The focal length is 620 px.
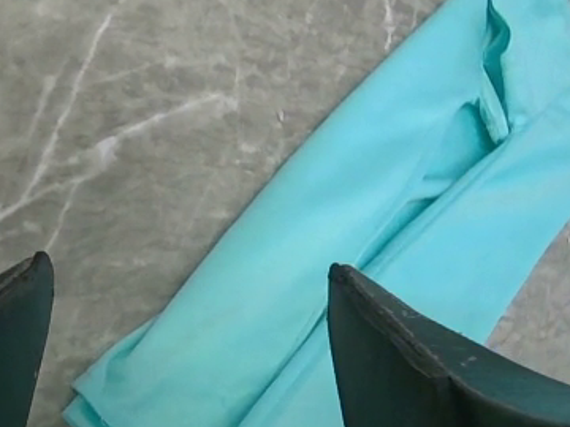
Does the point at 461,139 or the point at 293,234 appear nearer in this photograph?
the point at 293,234

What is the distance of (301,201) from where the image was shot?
0.379 meters

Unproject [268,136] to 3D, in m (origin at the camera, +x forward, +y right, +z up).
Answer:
(0.383, -0.011, 0.047)

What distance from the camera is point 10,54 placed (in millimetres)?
287

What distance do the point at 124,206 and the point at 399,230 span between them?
0.204 m

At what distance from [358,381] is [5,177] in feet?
0.728

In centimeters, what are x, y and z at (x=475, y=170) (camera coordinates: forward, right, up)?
(47.8, 14.0, 3.3)

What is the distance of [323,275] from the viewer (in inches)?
15.16

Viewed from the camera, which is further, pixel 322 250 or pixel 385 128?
pixel 385 128

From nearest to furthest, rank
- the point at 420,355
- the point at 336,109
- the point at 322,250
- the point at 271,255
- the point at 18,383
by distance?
the point at 420,355 < the point at 18,383 < the point at 271,255 < the point at 322,250 < the point at 336,109

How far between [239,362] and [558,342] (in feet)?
1.125

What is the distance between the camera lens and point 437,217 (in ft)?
1.497

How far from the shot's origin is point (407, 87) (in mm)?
452

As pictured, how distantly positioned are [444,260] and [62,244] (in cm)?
28.5

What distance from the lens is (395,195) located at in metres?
0.433

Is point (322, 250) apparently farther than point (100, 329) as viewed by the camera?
Yes

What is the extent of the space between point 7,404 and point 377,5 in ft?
1.337

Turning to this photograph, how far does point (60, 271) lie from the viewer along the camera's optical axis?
29.5 centimetres

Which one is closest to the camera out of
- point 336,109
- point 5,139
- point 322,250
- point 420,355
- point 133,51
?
point 420,355

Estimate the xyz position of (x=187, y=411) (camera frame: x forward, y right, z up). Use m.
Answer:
(0.321, -0.051, -0.104)

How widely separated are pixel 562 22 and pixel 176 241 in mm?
445

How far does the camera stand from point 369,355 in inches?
4.47

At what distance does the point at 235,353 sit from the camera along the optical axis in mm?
343
